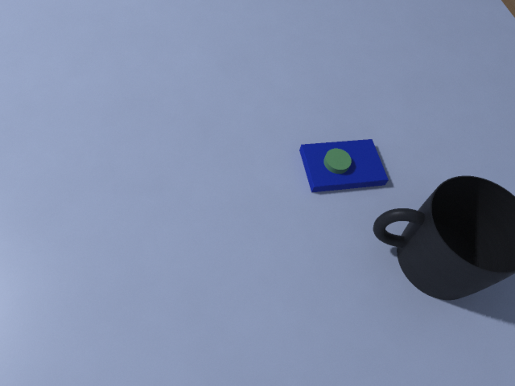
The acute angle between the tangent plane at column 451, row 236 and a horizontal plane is 0 deg.
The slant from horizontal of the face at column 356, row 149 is 0 deg.
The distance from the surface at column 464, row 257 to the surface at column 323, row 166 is 14.9 cm.
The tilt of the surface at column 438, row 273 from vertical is 2 deg.
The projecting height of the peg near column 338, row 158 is 0.7 cm.
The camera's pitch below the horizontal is 58 deg.
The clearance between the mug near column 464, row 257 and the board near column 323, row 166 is 4.5 cm.
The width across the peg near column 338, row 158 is 2.5 cm.
